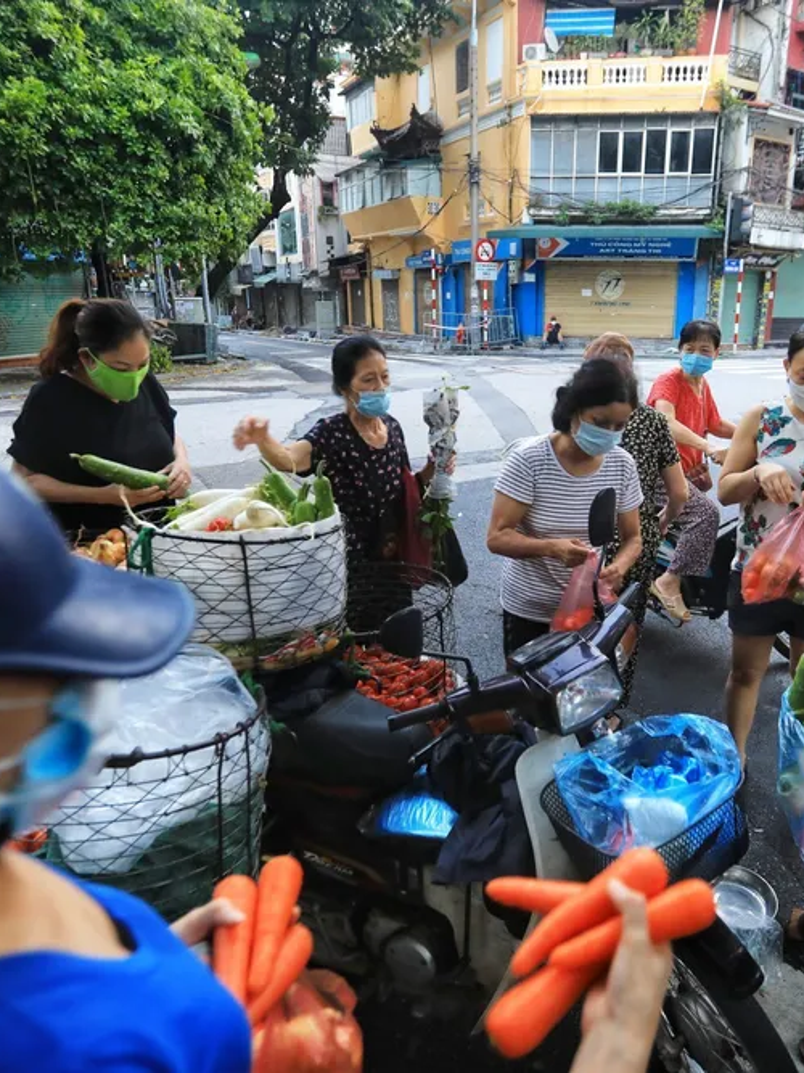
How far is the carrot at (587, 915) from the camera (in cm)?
111.5
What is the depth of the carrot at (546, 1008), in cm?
105.4
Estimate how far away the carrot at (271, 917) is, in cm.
118.0
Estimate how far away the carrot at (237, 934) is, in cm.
111.8
